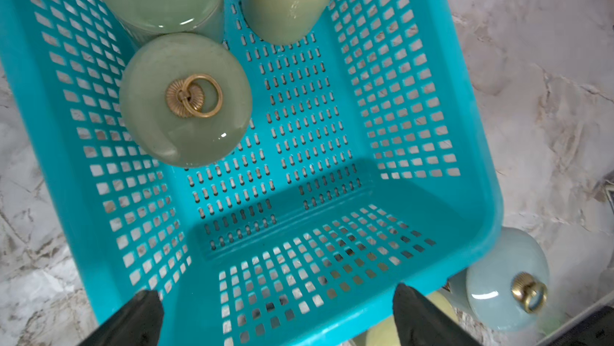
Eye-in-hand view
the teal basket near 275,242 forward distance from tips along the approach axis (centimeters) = 11.8
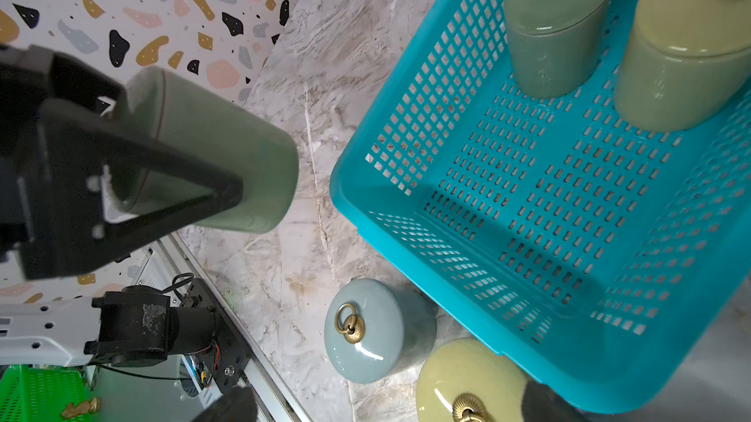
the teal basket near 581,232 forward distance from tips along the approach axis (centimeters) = 16.7
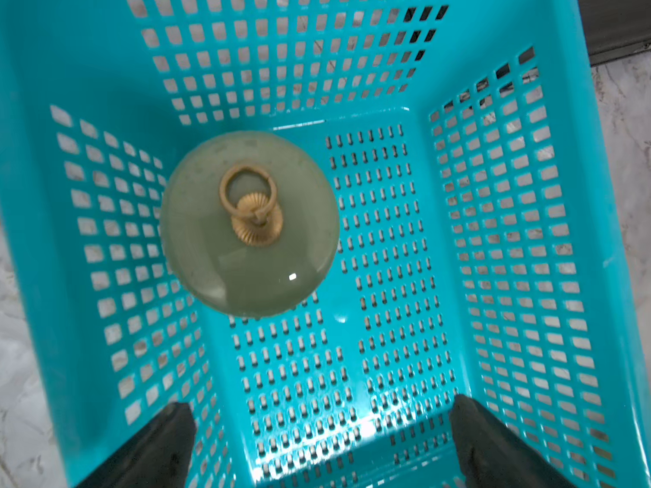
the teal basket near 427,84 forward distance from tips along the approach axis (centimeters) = 17.3
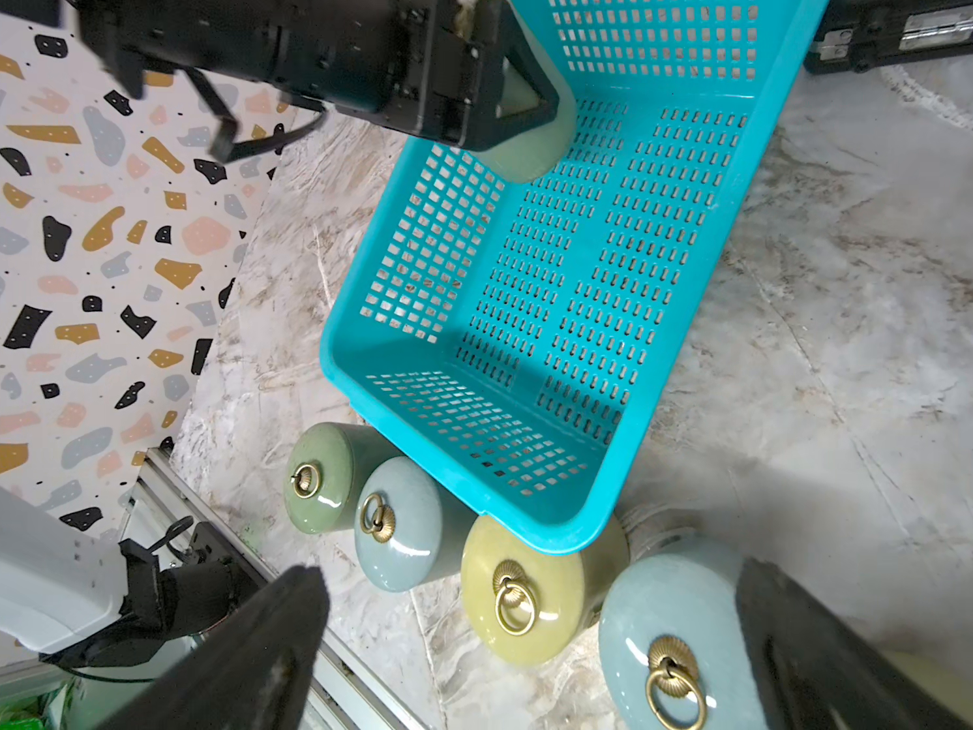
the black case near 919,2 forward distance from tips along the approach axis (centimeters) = 24.0
